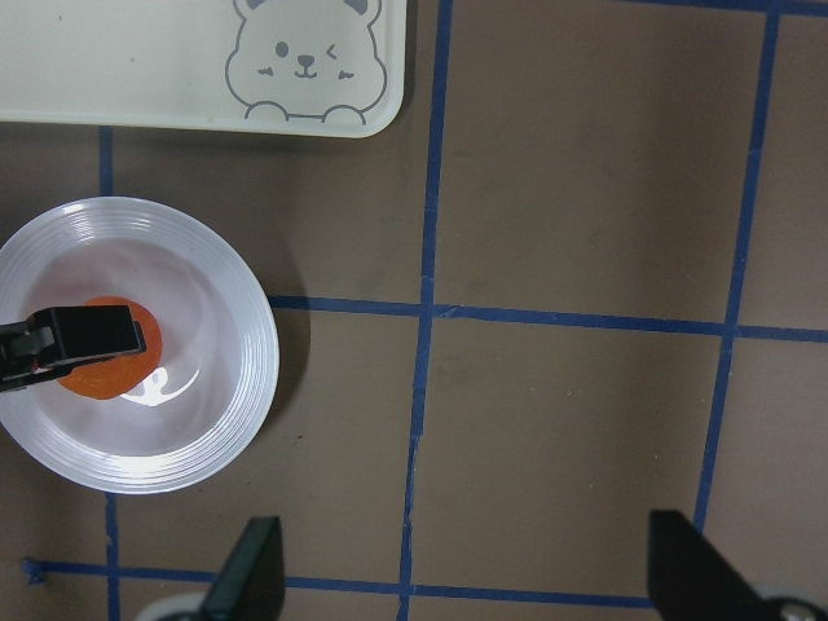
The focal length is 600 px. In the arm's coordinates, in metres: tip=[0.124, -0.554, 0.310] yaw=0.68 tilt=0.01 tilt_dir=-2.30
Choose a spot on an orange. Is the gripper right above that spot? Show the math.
Orange: at (101, 381)
Where the gripper would land: (438, 346)
Error right in the image ≈ -0.230 m
Error up in the image ≈ -0.009 m
Image right, in the arm's axes = (cos(yaw), sin(yaw)) = (cos(0.68), sin(0.68)) = (0.778, 0.629)
Image up, in the arm's axes = (-sin(yaw), cos(yaw)) = (-0.629, 0.778)
Move = error right × image right + error up × image up = -0.230 × (0.778, 0.629) + (-0.009) × (-0.629, 0.778) = (-0.173, -0.152) m
New position = tip + move = (0.124, -0.554) + (-0.173, -0.152) = (-0.049, -0.706) m
Length of the move = √((-0.173)² + (-0.152)²) = 0.230 m
Lined up (within 0.02 m)? 0.230 ≥ 0.02, so no
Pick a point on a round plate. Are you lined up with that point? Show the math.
Round plate: at (168, 434)
Where the gripper would land: (438, 346)
Error right in the image ≈ -0.211 m
Error up in the image ≈ -0.064 m
Image right, in the arm's axes = (cos(yaw), sin(yaw)) = (cos(0.68), sin(0.68)) = (0.778, 0.629)
Image up, in the arm's axes = (-sin(yaw), cos(yaw)) = (-0.629, 0.778)
Move = error right × image right + error up × image up = -0.211 × (0.778, 0.629) + (-0.064) × (-0.629, 0.778) = (-0.124, -0.183) m
New position = tip + move = (0.124, -0.554) + (-0.124, -0.183) = (0.000, -0.737) m
Length of the move = √((-0.124)² + (-0.183)²) = 0.221 m
Lined up (within 0.02 m)? 0.221 ≥ 0.02, so no
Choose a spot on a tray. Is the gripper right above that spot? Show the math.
Tray: at (312, 67)
Where the gripper would land: (438, 346)
Error right in the image ≈ -0.088 m
Error up in the image ≈ 0.209 m
Image right, in the arm's axes = (cos(yaw), sin(yaw)) = (cos(0.68), sin(0.68)) = (0.778, 0.629)
Image up, in the arm's axes = (-sin(yaw), cos(yaw)) = (-0.629, 0.778)
Move = error right × image right + error up × image up = -0.088 × (0.778, 0.629) + 0.209 × (-0.629, 0.778) = (-0.200, 0.107) m
New position = tip + move = (0.124, -0.554) + (-0.200, 0.107) = (-0.076, -0.447) m
Length of the move = √((-0.200)² + 0.107²) = 0.227 m
Lined up (within 0.02 m)? 0.227 ≥ 0.02, so no
